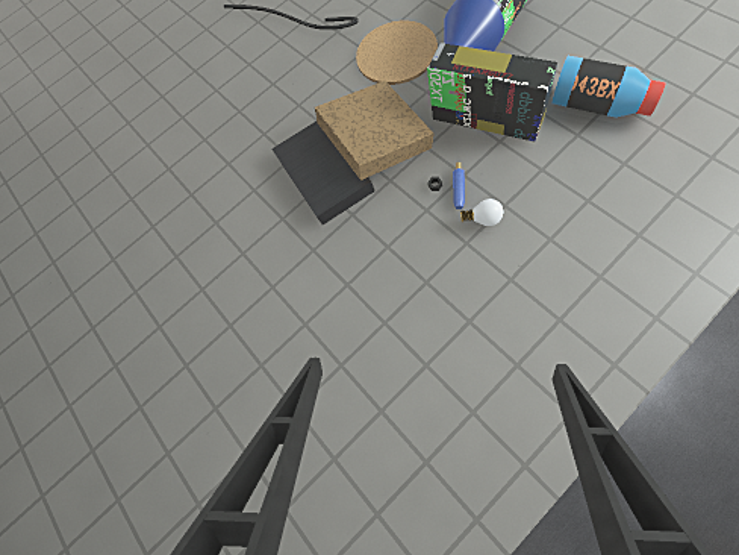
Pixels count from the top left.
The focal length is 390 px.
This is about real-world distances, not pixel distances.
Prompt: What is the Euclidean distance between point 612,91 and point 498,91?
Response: 10.8 centimeters

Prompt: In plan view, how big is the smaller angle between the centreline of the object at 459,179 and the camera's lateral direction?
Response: 86°

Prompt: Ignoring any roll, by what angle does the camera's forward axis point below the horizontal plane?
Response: 65°

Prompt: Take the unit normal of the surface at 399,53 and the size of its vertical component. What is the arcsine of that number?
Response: 90°

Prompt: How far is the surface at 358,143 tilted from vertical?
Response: 77°

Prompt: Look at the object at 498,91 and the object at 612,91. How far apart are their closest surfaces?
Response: 0.7 centimeters

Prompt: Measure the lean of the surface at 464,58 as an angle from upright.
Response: 90°

